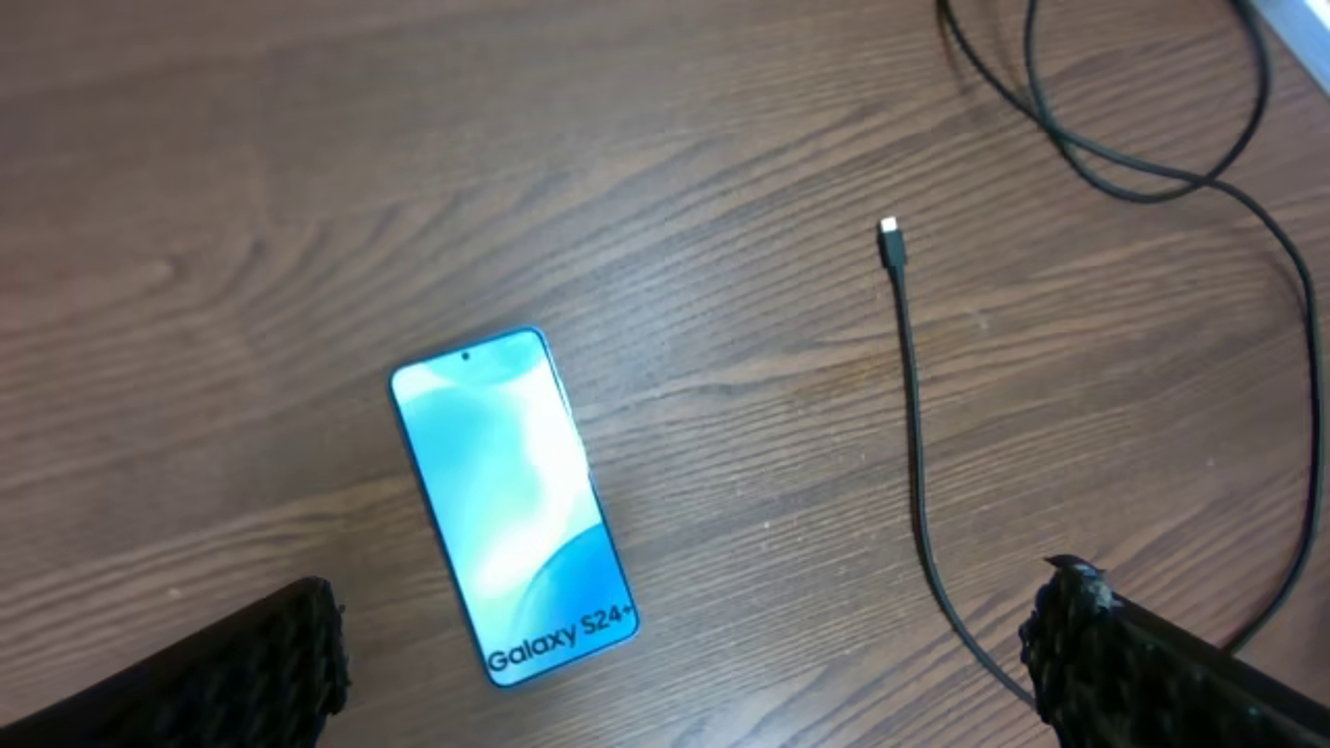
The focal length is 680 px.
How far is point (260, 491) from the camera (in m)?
0.30
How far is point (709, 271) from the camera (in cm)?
35.5
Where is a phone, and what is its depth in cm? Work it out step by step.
Position in the image: (479, 395)
Edges: (462, 348), (566, 661)
Span in the image = √((566 - 462)² + (661 - 348)²) = 330 px
Real span ≈ 15.5 cm
Depth = focal length × real span / span in the image = 680 × 15.5 / 330 = 31.9 cm
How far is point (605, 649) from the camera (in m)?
0.32
